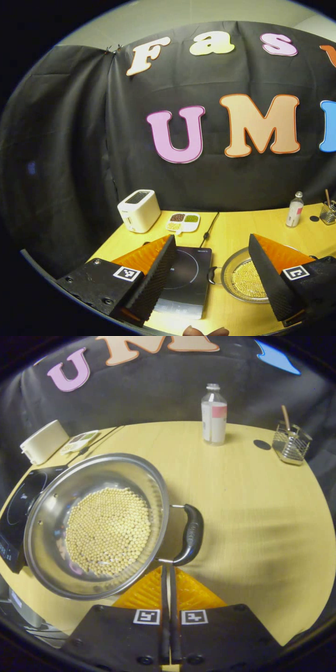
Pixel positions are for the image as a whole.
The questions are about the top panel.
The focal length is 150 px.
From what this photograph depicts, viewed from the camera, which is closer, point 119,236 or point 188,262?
point 188,262

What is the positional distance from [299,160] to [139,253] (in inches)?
27.98

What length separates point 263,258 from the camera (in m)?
0.08

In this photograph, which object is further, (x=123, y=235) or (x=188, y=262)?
(x=123, y=235)

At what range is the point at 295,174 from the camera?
0.49 meters

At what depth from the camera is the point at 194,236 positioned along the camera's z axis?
56.7 cm

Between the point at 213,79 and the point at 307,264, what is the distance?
2.352 ft

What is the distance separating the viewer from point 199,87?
1.853 feet

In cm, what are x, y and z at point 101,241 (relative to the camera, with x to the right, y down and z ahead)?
(-47.0, 50.8, 78.9)

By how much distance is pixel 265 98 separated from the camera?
17.98 inches

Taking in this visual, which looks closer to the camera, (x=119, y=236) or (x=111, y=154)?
(x=119, y=236)

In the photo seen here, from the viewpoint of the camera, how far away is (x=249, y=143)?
538mm

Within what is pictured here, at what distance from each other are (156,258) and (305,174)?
2.437 feet

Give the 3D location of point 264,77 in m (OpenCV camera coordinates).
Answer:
(0.374, -0.466, 0.429)

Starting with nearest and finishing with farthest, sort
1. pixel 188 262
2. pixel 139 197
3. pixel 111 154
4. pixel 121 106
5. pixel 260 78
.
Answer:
pixel 188 262
pixel 260 78
pixel 139 197
pixel 121 106
pixel 111 154

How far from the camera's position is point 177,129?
658 mm

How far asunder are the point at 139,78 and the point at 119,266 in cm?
90.3

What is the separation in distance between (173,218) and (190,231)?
0.14 meters

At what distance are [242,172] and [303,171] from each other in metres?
0.31

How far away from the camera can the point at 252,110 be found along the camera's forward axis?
0.48 meters

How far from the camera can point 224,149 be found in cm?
59.1

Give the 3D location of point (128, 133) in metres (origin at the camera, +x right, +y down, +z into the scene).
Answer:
(-0.223, -0.211, 0.785)

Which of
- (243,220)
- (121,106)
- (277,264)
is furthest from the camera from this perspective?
(121,106)
